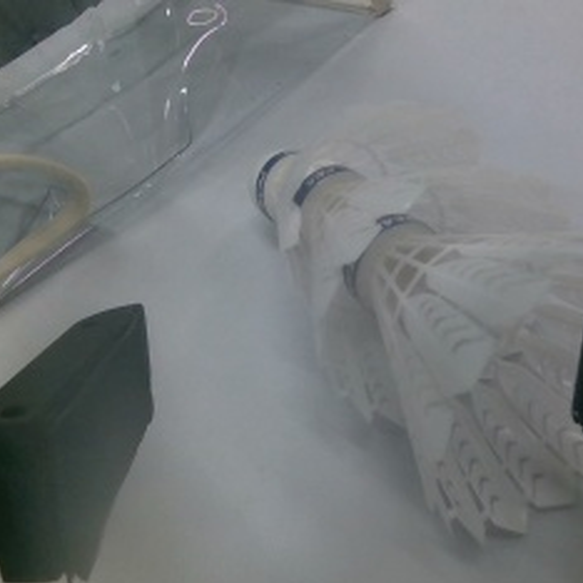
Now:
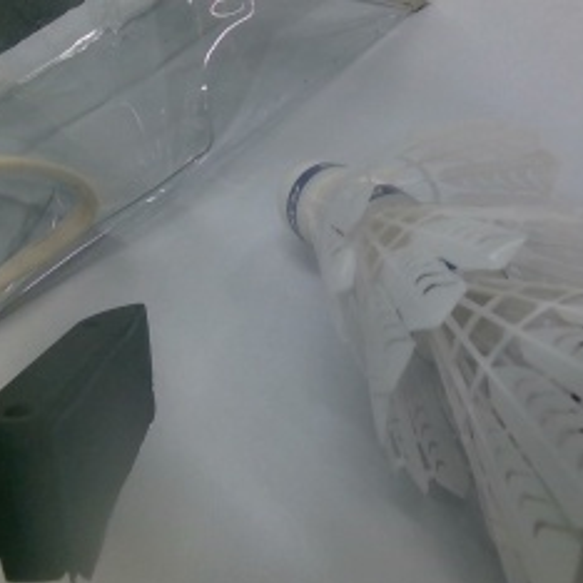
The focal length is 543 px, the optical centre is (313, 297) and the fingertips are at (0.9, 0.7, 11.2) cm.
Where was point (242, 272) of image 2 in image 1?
[220, 254]
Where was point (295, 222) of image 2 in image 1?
[262, 203]
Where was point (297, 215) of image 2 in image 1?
[264, 197]
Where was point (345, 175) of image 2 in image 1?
[301, 157]
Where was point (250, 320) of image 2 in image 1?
[226, 294]
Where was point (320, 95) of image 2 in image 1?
[291, 95]
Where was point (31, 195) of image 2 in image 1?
[28, 195]
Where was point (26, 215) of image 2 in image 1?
[24, 213]
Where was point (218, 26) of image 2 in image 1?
[195, 35]
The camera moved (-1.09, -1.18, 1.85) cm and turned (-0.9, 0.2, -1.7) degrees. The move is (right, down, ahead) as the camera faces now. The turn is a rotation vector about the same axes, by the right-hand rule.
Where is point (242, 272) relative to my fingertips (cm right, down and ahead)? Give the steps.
Match in image 1: (220, 254)
Lens distortion: small
Corrected for the turn = (220, 254) rotated by (0.9, -0.2, 1.7) degrees = (219, 243)
Parallax in y = 243 - 272 = -29 px
Pixels from centre = 243 - 297 = -54 px
Depth = (focal length · move down - pixels from centre · move ahead) / parallax = (543 · (-1.18) - (-54) · 1.85) / (-29) = (-640.74 - (-99.9)) / (-29) = -540.84 / (-29) = 18.6 cm
Right of the camera = (x - centre x) · depth / focal length = (242 - 313) · 18.6 / 543 = -2.4 cm
Down from the camera = (y - centre y) · depth / focal length = (272 - 297) · 18.6 / 543 = -0.9 cm
From the fingertips = (right, down, depth) - fingertips = (-2.4, -0.9, 18.6) - (0.9, 0.7, 11.2) = (-3.3, -1.6, 7.4) cm
If I closed now, would that point be between the fingertips? no
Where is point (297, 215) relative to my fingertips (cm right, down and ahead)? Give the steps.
Match in image 1: (264, 197)
Lens distortion: small
Corrected for the turn = (264, 197) rotated by (0.9, -0.2, 1.7) degrees = (265, 187)
Parallax in x = 265 - 297 = -32 px
Pixels from centre = 265 - 313 = -48 px
Depth = (focal length · move right - pixels from centre · move ahead) / parallax = (543 · (-1.09) - (-48) · 1.85) / (-32) = (-591.87 - (-88.8)) / (-32) = -503.07 / (-32) = 15.7 cm
Right of the camera = (x - centre x) · depth / focal length = (297 - 313) · 15.7 / 543 = -0.5 cm
Down from the camera = (y - centre y) · depth / focal length = (215 - 297) · 15.7 / 543 = -2.4 cm
From the fingertips = (right, down, depth) - fingertips = (-0.5, -2.4, 15.7) - (0.9, 0.7, 11.2) = (-1.4, -3.1, 4.5) cm
If I closed now, would that point be between the fingertips? no
